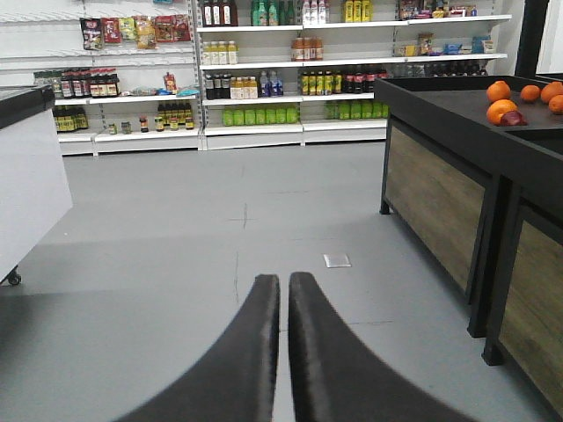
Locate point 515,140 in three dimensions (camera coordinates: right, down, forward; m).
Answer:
(0.572, -0.135, 1.062)

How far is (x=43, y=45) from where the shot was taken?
390.9cm

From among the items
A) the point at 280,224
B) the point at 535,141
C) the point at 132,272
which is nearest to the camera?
the point at 535,141

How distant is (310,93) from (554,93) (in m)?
2.473

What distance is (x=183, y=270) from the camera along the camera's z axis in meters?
2.020

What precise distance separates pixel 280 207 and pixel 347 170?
870mm

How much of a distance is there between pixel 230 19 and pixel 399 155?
224.3 centimetres

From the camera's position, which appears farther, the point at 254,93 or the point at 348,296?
the point at 254,93

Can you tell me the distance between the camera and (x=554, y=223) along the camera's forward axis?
104.4 centimetres

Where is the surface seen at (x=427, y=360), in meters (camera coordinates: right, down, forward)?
(0.484, 0.540, 1.432)

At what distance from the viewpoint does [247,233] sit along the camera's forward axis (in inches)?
92.90

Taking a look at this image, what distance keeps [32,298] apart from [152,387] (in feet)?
2.687

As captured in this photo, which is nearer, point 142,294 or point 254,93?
point 142,294

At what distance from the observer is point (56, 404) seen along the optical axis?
132.0 cm

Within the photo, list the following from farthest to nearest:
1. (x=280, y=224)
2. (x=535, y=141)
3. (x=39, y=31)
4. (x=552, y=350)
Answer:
(x=39, y=31) > (x=280, y=224) > (x=535, y=141) > (x=552, y=350)

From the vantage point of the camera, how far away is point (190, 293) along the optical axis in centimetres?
184.4

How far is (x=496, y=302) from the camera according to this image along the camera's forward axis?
132.1cm

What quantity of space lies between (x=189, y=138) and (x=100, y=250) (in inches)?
73.64

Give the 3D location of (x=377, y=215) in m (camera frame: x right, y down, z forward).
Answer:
(0.570, 0.114, 2.515)

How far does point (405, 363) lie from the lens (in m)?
1.424

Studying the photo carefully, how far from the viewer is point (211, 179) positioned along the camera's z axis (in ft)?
10.542

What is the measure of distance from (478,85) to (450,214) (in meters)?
0.956

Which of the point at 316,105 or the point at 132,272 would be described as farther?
the point at 316,105
